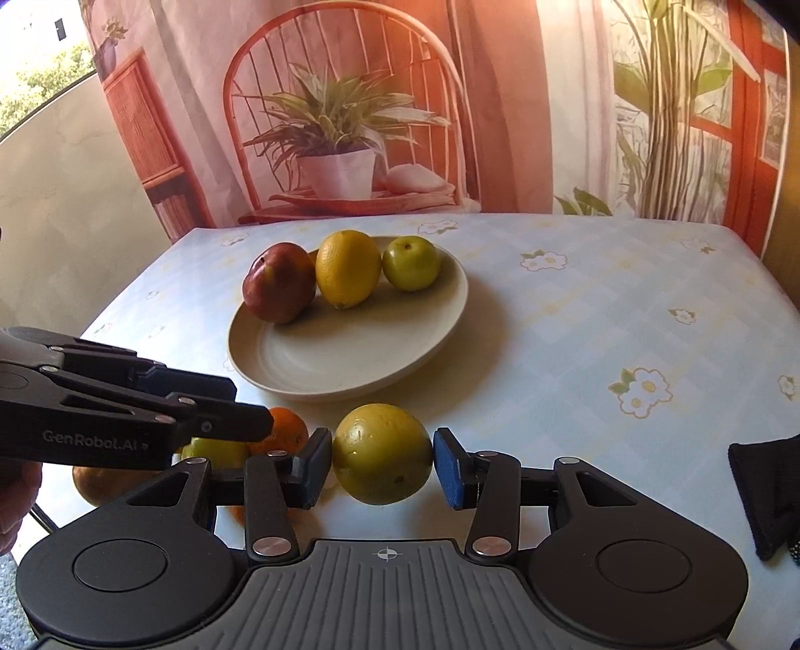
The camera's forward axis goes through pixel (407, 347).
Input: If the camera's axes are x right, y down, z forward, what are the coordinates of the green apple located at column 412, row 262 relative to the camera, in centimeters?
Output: (2.2, -6.8, 28.9)
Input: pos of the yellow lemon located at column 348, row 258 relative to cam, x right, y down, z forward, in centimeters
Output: (-2.8, -7.1, 28.6)
